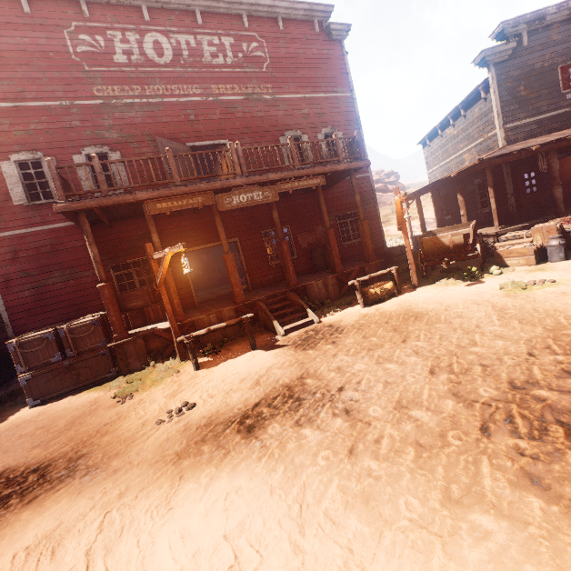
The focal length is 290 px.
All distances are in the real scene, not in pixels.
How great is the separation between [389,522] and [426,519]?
292 mm

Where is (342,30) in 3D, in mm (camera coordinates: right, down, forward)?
(2751, -12367, 14038)

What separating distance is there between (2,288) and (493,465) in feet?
42.5

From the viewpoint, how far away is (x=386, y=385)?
14.4 ft

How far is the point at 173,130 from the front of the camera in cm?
1128

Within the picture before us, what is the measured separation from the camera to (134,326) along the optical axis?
9.63 meters

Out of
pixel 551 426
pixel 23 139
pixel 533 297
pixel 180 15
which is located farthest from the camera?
pixel 180 15

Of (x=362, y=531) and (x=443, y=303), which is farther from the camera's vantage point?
(x=443, y=303)

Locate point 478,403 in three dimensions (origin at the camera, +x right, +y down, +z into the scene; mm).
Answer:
(2305, 1404, 3497)

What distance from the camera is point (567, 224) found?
9.43 meters

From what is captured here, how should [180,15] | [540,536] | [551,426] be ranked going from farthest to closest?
1. [180,15]
2. [551,426]
3. [540,536]

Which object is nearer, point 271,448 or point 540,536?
point 540,536

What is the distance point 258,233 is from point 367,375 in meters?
9.17

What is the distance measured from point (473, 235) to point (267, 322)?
7238 millimetres

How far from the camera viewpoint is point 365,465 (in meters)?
3.01

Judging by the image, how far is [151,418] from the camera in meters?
5.24

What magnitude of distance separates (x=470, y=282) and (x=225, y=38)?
13423 millimetres

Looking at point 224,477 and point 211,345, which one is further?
point 211,345

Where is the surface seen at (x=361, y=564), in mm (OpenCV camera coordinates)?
(553, 2033, 2140)

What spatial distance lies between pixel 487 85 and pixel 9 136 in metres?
18.3

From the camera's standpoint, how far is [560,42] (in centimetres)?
1174

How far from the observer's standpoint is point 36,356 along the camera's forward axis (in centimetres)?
763

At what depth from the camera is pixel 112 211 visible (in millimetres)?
9137
